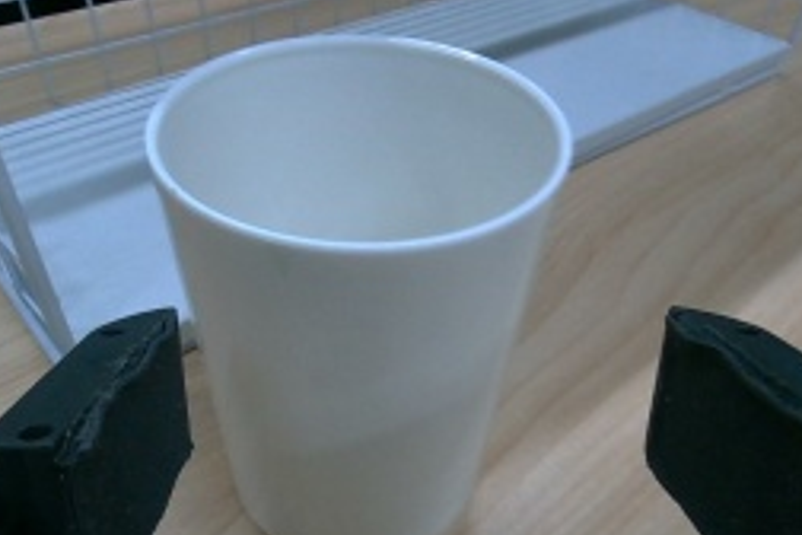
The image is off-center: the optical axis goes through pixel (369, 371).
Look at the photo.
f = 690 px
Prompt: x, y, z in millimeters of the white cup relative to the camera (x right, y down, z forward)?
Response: (-2, -50, 161)

